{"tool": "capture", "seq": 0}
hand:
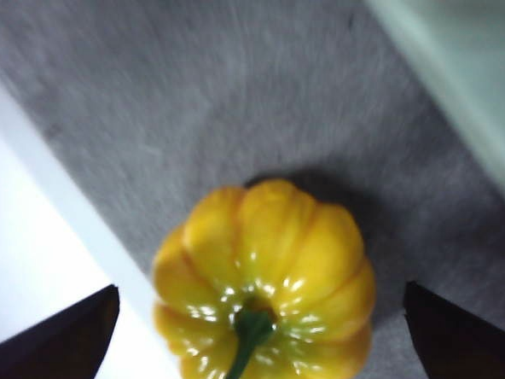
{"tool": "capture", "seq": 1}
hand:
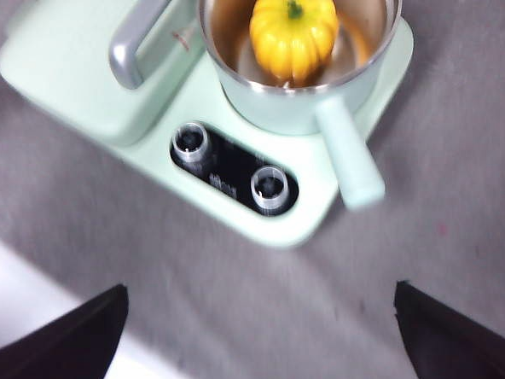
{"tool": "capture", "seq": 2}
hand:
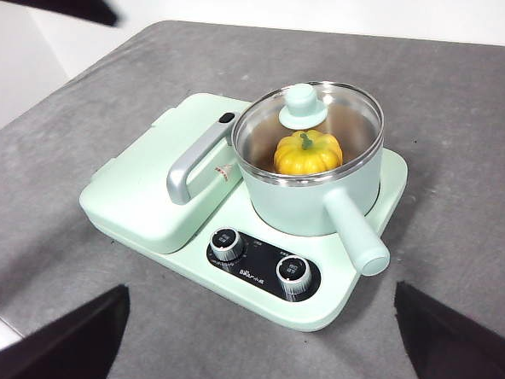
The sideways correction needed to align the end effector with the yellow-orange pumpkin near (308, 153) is fifty-three millimetres right.
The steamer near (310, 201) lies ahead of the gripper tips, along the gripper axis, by two hundred forty-five millimetres.
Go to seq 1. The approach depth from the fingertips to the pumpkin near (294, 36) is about two hundred fifty-five millimetres.
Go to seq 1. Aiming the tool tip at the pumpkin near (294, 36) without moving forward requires twenty-eight millimetres right and eighty-six millimetres up.
